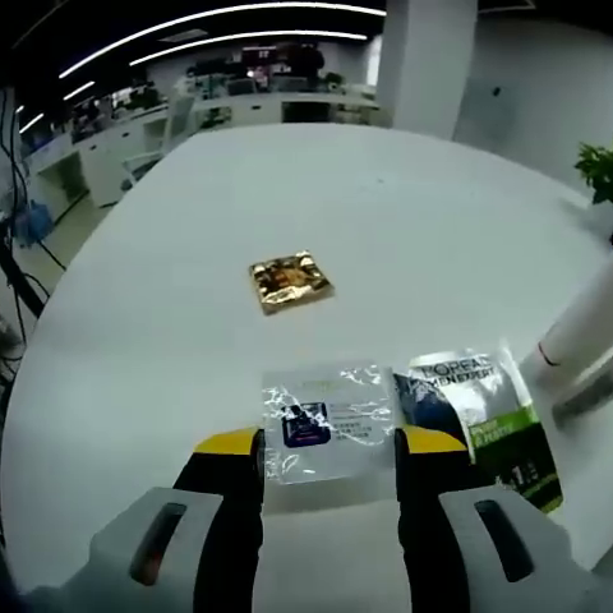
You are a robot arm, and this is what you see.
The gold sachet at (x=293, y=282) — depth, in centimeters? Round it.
It's about 24 cm away.
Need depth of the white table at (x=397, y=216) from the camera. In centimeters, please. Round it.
Looks like 33 cm.
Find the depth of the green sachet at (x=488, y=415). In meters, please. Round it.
I'd say 0.16 m.
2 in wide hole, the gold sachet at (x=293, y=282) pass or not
no
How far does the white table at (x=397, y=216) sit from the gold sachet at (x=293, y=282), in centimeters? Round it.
Straight line: 19 cm.
